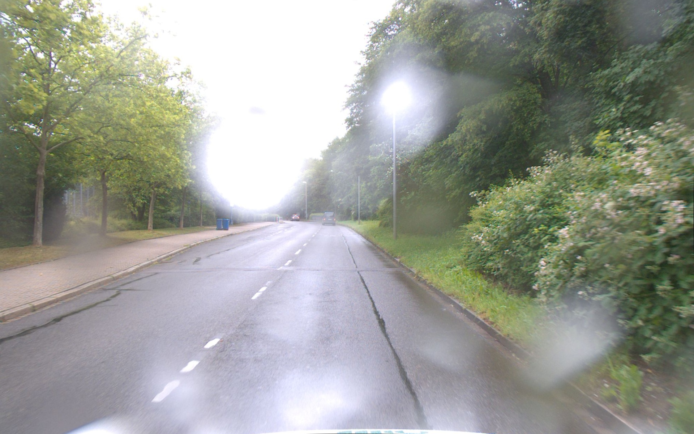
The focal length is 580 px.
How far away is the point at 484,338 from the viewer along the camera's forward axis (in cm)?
890

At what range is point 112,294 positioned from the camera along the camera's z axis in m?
11.3

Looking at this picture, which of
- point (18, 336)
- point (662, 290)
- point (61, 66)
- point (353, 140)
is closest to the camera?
point (662, 290)

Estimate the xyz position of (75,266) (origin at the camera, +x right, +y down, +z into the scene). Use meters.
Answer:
(-7.81, 1.43, 16.44)

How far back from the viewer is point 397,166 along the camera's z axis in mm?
29209

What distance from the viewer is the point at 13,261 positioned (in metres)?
17.0

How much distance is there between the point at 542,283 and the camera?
283 inches

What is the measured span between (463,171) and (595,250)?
1744cm

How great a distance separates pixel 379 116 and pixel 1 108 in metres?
19.4

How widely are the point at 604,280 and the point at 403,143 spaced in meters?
28.2

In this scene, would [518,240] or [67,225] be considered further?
[67,225]

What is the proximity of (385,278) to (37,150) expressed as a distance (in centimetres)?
1439

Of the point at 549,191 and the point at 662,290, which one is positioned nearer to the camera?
the point at 662,290

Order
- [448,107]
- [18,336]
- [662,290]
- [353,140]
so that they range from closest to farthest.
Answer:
[662,290]
[18,336]
[448,107]
[353,140]

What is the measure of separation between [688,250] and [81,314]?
8.52m

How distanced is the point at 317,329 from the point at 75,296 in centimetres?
600

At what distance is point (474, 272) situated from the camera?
1193 centimetres

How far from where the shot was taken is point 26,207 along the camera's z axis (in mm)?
25916

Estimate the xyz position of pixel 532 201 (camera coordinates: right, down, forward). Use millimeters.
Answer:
(2978, -182, 9654)

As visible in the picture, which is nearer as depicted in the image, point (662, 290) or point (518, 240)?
point (662, 290)

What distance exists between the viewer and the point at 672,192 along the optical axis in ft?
16.0

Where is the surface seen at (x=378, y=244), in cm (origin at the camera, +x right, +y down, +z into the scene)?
(125, 144, 2851)

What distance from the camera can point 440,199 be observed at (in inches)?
1074
